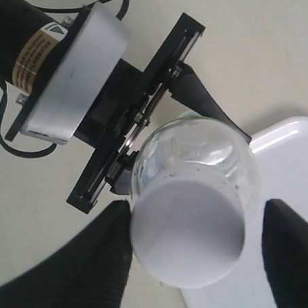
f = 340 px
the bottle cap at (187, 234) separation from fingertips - 0.8 in
